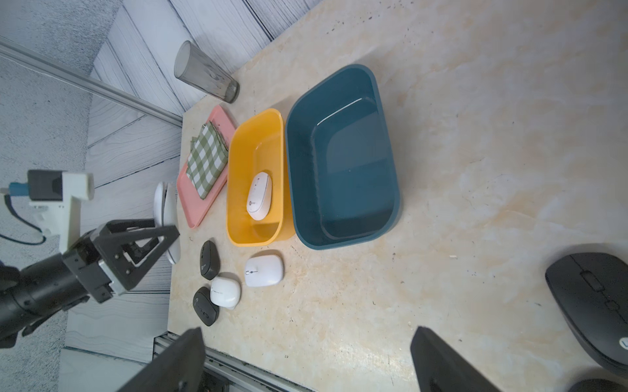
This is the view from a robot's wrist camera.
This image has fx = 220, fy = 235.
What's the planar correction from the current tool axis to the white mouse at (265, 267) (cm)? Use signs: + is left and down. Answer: (+9.1, +20.8)
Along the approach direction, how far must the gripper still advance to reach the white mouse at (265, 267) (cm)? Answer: 27.7
